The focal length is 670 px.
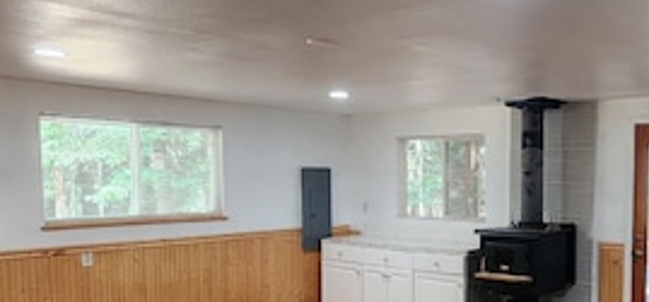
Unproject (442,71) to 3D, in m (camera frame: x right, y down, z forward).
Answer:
(0.72, -0.48, 4.06)

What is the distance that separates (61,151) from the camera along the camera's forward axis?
562 centimetres

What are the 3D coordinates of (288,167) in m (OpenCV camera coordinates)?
(-0.30, 0.18, 6.82)

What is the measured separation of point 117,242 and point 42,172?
73 centimetres

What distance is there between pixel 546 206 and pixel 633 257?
2.81 ft

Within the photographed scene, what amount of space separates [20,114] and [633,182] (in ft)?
14.7

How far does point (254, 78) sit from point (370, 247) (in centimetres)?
227

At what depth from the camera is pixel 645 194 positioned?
4.87m

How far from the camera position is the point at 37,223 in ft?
17.8

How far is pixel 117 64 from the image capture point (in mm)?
4407

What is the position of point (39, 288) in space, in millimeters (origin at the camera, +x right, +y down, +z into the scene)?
(-1947, 1010, 5379)

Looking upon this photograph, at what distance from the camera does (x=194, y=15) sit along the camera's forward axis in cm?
297

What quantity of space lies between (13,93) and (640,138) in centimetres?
453

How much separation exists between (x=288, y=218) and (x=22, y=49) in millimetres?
3202

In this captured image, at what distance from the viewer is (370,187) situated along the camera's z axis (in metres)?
7.07

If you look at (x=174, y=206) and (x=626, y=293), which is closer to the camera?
(x=626, y=293)

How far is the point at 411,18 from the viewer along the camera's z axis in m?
2.76

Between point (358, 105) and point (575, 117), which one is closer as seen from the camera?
point (575, 117)

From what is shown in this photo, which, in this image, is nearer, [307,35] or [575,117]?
[307,35]

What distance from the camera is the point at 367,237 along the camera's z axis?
691 cm

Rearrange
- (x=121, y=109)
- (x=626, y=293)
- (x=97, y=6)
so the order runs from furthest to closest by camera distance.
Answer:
1. (x=121, y=109)
2. (x=626, y=293)
3. (x=97, y=6)

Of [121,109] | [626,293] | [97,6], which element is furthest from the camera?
[121,109]

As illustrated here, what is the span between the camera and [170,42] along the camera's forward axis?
359 cm
